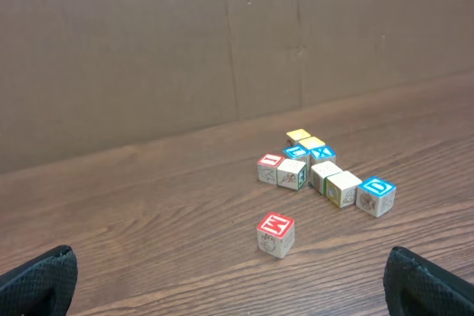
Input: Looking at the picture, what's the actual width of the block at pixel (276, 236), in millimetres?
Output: approximately 41mm
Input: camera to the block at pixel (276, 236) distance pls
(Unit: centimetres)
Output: approximately 29.3cm
